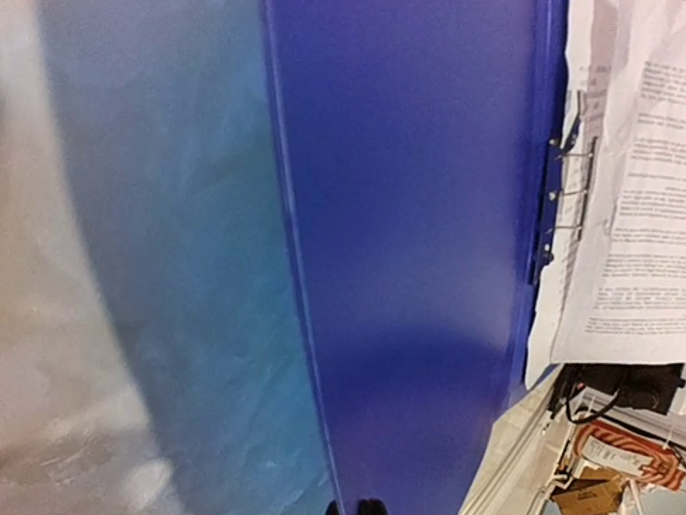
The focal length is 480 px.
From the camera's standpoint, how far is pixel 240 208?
110mm

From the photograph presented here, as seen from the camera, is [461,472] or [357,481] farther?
[461,472]

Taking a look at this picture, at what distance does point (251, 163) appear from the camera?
0.109m

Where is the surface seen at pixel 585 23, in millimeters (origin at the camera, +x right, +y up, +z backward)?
(141, 139, -234)

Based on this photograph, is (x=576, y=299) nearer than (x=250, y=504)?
No

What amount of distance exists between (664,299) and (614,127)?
152 millimetres

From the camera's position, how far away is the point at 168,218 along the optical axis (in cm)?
9.7

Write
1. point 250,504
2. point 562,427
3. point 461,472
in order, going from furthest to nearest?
point 562,427
point 461,472
point 250,504

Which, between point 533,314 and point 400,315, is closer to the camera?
point 400,315

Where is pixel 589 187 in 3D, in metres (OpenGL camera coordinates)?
(0.161, 0.047, -0.284)

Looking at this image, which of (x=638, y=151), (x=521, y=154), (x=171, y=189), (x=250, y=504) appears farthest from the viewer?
(x=638, y=151)

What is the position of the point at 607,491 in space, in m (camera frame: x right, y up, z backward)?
(2.274, -2.008, -3.351)

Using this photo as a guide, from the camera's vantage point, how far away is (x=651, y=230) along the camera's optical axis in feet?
0.979

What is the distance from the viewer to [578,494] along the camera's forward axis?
3.523 metres

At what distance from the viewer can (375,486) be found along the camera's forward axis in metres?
0.208

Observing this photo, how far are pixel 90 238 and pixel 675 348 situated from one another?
42.9 cm

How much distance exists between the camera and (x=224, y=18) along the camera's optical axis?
92mm

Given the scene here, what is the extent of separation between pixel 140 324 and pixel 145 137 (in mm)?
40

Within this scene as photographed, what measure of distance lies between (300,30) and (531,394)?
41.4cm

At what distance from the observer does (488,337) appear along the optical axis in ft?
0.872

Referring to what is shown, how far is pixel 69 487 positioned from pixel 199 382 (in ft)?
0.140

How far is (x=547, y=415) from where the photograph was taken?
544mm

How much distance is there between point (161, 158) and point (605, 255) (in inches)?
12.53
